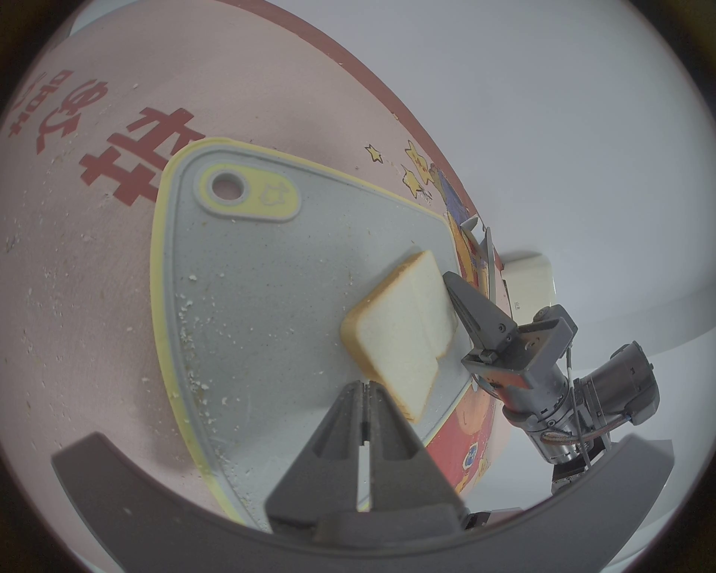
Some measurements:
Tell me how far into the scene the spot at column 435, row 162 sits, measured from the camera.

About 274 millimeters.

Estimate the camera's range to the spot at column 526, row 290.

473 millimeters.

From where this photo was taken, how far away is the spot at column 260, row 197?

Roughly 75 millimeters from the viewpoint.

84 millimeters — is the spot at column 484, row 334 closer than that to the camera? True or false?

false

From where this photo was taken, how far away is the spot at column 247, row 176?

Somewhere near 72 millimeters.

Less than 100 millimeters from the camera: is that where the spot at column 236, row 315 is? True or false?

true

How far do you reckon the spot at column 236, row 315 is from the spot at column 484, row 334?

That's roughly 162 millimeters.

